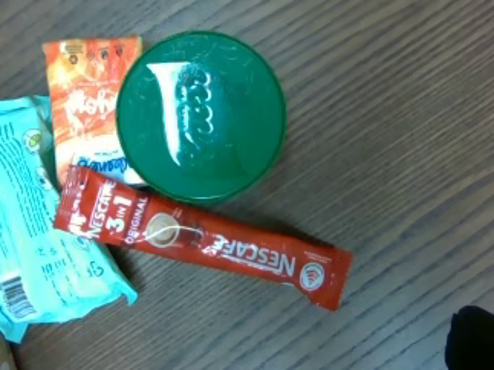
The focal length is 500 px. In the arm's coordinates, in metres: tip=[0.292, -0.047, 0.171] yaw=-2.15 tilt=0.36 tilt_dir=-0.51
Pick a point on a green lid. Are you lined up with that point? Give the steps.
Green lid: at (202, 101)
Where the gripper would land: (223, 188)
Gap right in the picture: about -0.007 m
Gap up in the picture: about 0.046 m
Picture right, in the arm's axes = (cos(yaw), sin(yaw)) = (cos(-2.15), sin(-2.15)) = (-0.547, -0.837)
Picture up, in the arm's axes = (-sin(yaw), cos(yaw)) = (0.837, -0.547)
Move = gap right * picture right + gap up * picture up = -0.007 * (-0.547, -0.837) + 0.046 * (0.837, -0.547) = (0.042, -0.019) m
Target = tip + move = (0.292, -0.047) + (0.042, -0.019) = (0.334, -0.066) m
Distance to move = sqrt(0.042^2 + (-0.019)^2) = 0.046 m
Lined up (within 0.02 m)? 0.046 >= 0.02, so no
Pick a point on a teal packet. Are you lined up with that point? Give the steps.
Teal packet: at (52, 277)
Where the gripper would land: (223, 188)
Gap right in the picture: about -0.090 m
Gap up in the picture: about -0.046 m
Picture right, in the arm's axes = (cos(yaw), sin(yaw)) = (cos(-2.15), sin(-2.15)) = (-0.547, -0.837)
Picture up, in the arm's axes = (-sin(yaw), cos(yaw)) = (0.837, -0.547)
Move = gap right * picture right + gap up * picture up = -0.090 * (-0.547, -0.837) + (-0.046) * (0.837, -0.547) = (0.011, 0.100) m
Target = tip + move = (0.292, -0.047) + (0.011, 0.100) = (0.303, 0.053) m
Distance to move = sqrt(0.011^2 + 0.100^2) = 0.101 m
Lined up (within 0.02 m)? 0.101 >= 0.02, so no
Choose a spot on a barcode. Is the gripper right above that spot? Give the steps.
Barcode: at (19, 305)
Where the gripper would land: (223, 188)
Gap right in the picture: about -0.109 m
Gap up in the picture: about -0.062 m
Picture right, in the arm's axes = (cos(yaw), sin(yaw)) = (cos(-2.15), sin(-2.15)) = (-0.547, -0.837)
Picture up, in the arm's axes = (-sin(yaw), cos(yaw)) = (0.837, -0.547)
Move = gap right * picture right + gap up * picture up = -0.109 * (-0.547, -0.837) + (-0.062) * (0.837, -0.547) = (0.008, 0.125) m
Target = tip + move = (0.292, -0.047) + (0.008, 0.125) = (0.300, 0.078) m
Distance to move = sqrt(0.008^2 + 0.125^2) = 0.125 m
Lined up (within 0.02 m)? 0.125 >= 0.02, so no
